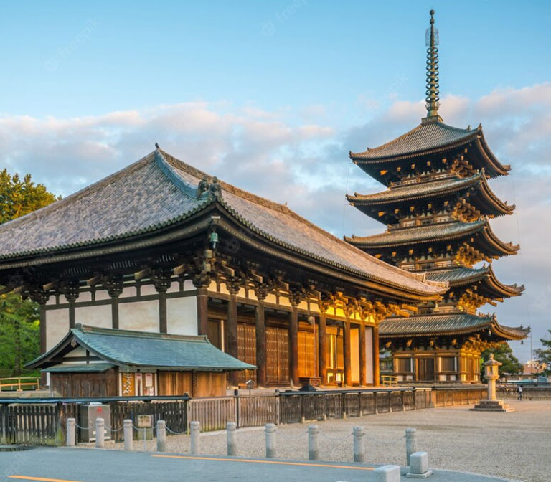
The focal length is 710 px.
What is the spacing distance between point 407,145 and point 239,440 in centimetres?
4050

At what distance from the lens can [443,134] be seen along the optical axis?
179ft

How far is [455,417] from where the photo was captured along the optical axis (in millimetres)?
29156

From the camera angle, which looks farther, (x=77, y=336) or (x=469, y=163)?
(x=469, y=163)

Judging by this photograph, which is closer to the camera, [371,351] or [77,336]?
[77,336]

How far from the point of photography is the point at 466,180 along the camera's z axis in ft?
161

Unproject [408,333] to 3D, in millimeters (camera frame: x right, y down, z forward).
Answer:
(9172, 6403, 48875)

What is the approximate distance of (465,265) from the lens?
2026 inches

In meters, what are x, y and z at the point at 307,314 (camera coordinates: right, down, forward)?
(1.42, 3.27, 31.55)

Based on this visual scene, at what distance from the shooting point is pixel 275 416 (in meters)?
22.9

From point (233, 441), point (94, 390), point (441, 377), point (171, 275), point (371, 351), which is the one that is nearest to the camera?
point (233, 441)

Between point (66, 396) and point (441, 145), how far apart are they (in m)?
38.4

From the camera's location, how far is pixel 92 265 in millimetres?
25609

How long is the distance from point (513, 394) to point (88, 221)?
3821 cm

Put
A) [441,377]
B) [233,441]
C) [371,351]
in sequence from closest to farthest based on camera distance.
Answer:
[233,441] → [371,351] → [441,377]

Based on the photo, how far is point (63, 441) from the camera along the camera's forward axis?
685 inches

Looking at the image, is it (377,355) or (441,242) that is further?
(441,242)

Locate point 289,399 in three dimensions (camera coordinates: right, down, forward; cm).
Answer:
(47, 533, 2380)

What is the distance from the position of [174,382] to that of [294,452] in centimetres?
604

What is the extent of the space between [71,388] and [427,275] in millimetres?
35250

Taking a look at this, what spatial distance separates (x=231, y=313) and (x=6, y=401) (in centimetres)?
942

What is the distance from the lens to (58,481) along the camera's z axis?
1180 cm

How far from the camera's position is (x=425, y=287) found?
131ft
